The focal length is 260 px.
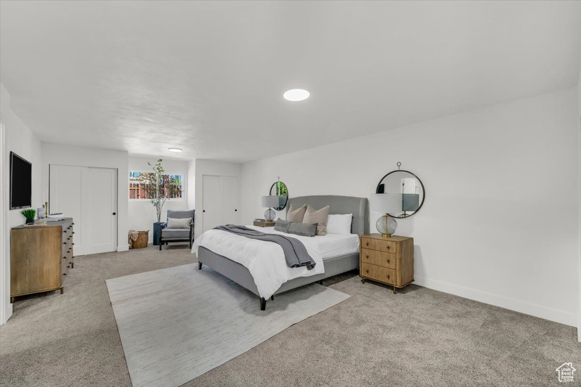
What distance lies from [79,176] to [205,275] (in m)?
3.77

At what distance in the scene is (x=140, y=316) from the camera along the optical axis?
2.75m

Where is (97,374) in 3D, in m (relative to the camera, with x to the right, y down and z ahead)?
(-1.38, 1.29, 1.85)

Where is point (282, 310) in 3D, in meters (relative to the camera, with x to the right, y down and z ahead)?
(-0.09, 1.31, 2.90)

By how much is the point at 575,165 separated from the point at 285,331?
128 inches

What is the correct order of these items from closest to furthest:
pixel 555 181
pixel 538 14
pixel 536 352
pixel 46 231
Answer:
pixel 538 14
pixel 536 352
pixel 555 181
pixel 46 231

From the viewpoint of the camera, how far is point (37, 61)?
2031 millimetres

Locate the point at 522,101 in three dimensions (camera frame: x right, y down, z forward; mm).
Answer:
(2549, -1005, 2842)

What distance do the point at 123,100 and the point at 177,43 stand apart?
4.83ft

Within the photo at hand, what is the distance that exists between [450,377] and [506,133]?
8.62 feet

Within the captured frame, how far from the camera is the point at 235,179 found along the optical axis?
7934 millimetres

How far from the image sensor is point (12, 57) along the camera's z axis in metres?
1.98

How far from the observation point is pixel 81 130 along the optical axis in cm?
416

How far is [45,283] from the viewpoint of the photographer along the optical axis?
129 inches

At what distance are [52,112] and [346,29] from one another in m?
3.73

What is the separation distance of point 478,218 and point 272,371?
291 cm

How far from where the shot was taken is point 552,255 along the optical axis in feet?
8.71

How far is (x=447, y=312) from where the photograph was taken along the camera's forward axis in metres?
2.85

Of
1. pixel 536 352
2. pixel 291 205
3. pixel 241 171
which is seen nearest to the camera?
pixel 536 352

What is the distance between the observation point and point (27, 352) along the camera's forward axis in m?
2.11

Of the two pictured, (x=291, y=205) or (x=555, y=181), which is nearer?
(x=555, y=181)

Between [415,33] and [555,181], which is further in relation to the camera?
[555,181]

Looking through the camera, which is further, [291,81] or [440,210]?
[440,210]
